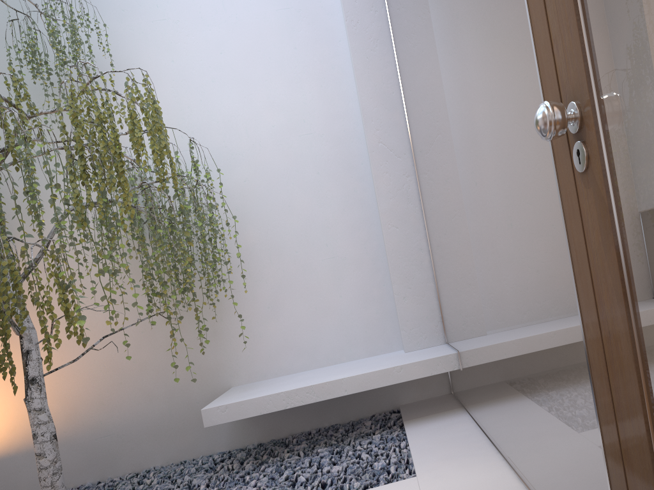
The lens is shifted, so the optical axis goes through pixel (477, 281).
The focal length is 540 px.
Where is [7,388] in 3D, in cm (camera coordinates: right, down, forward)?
(-294, 67, 336)

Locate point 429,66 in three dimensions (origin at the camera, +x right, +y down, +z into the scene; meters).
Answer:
(-0.24, -0.99, 2.48)

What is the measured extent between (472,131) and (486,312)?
0.73 meters

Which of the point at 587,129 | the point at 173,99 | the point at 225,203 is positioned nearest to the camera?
the point at 587,129

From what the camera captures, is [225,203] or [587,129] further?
[225,203]

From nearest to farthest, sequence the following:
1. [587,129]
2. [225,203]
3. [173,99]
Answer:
[587,129]
[225,203]
[173,99]

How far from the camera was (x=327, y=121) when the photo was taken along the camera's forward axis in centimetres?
376

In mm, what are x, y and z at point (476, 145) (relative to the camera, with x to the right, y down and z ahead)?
(-14, -470, 1861)

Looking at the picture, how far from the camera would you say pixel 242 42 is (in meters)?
3.65

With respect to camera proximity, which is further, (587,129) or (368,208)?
(368,208)

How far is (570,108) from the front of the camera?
3.36ft

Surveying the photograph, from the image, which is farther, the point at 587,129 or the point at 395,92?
the point at 395,92

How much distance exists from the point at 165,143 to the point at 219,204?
111 centimetres

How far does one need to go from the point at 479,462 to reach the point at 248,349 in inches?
79.9

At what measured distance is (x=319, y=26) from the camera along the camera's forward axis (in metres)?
3.76

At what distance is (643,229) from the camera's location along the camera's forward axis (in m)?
0.87

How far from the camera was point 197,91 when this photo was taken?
359cm

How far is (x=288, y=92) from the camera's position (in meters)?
3.71

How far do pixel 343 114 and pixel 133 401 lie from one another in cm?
235

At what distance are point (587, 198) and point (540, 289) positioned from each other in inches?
17.8

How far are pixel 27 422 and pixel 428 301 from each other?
2.61 meters

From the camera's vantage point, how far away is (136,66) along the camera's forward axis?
3.52m

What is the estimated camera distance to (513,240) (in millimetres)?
1623
